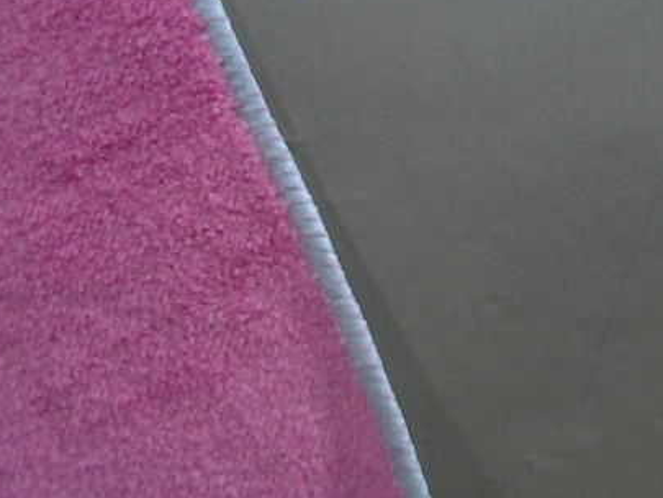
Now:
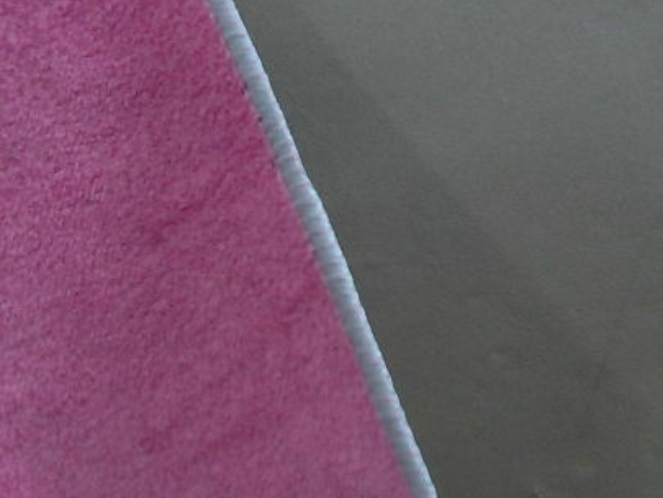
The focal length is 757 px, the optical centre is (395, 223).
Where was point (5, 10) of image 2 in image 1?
out of view
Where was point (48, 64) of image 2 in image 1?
out of view
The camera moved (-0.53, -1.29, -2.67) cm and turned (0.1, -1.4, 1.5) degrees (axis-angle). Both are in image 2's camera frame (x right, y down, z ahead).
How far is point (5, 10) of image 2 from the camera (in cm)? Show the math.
Same point in image 1: out of view, so can't triangulate
Depth ≈ 21.9 cm
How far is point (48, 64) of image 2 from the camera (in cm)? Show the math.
Same point in image 1: out of view, so can't triangulate
Depth ≈ 21.5 cm
